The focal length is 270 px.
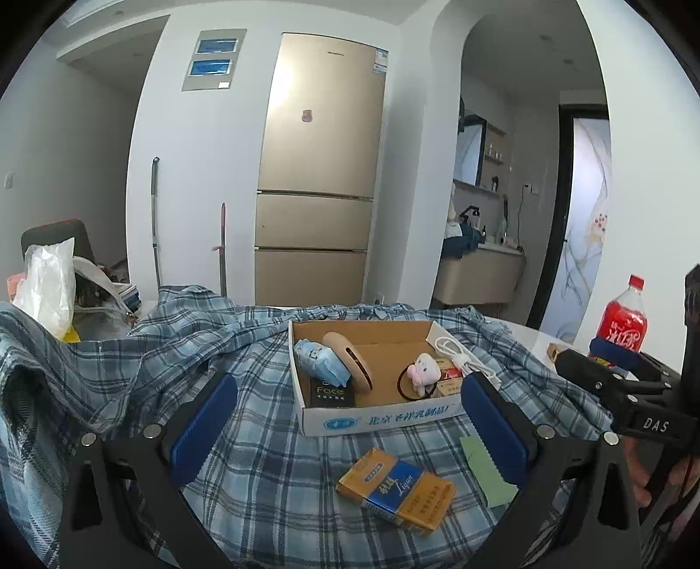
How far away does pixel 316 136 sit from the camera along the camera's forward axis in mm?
1010

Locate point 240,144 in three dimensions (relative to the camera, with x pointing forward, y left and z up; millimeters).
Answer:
(1320, 652, 897)

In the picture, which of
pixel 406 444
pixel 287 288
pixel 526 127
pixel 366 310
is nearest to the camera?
pixel 406 444

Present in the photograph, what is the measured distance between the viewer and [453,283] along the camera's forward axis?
1585 mm

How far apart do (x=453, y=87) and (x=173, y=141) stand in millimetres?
1695

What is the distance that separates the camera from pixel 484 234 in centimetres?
202.5

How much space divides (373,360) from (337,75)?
1214 mm

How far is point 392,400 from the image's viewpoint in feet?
0.986

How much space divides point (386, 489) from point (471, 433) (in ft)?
0.448

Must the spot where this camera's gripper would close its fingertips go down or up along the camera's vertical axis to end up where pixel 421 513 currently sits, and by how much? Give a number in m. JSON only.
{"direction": "down", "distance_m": 0.126}

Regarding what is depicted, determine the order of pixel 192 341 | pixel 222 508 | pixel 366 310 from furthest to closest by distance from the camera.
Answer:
pixel 366 310, pixel 192 341, pixel 222 508

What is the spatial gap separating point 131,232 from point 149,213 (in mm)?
188

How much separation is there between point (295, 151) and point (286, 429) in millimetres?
1084

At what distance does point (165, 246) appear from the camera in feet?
4.554

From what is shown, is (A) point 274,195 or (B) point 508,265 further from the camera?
(B) point 508,265

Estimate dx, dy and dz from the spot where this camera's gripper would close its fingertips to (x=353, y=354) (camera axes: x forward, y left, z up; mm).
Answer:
(137, -4, -25)

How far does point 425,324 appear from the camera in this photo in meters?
0.441

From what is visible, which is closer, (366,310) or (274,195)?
(366,310)

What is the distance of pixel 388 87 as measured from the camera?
57.43 inches

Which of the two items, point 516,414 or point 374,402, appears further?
point 374,402

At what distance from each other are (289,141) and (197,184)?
0.740 meters

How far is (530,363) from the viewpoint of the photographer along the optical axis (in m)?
0.337

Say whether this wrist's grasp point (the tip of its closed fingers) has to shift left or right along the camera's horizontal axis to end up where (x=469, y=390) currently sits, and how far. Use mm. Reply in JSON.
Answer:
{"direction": "right", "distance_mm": 49}

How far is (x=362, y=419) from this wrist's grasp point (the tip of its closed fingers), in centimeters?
13.3

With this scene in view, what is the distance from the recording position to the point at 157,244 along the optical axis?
1364 millimetres

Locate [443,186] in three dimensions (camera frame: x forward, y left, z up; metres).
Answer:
(1.346, -0.517, 0.603)

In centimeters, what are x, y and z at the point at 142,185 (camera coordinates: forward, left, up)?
(119.9, 129.1, 68.1)
